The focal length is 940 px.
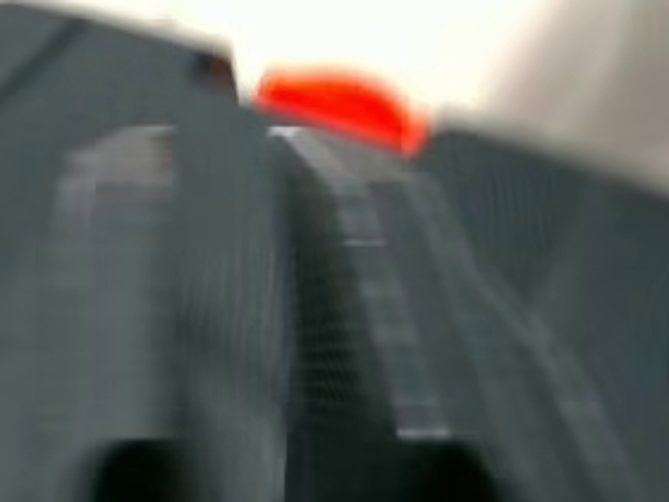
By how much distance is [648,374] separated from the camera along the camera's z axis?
14.4 cm

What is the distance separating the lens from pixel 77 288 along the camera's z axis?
63 mm

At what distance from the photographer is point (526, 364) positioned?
2.79 inches

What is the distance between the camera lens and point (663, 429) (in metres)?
0.136

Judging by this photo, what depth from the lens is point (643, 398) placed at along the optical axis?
0.141 metres

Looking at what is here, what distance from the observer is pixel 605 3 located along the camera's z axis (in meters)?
0.302

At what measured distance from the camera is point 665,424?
5.40 inches

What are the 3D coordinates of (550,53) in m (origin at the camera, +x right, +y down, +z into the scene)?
(0.062, -0.058, 0.284)

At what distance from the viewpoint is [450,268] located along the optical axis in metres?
0.072

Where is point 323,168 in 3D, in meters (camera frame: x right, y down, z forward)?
(-0.001, -0.007, 0.076)

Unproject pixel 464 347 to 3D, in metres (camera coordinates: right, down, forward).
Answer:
(0.009, 0.006, 0.066)

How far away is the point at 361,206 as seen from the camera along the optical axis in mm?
73
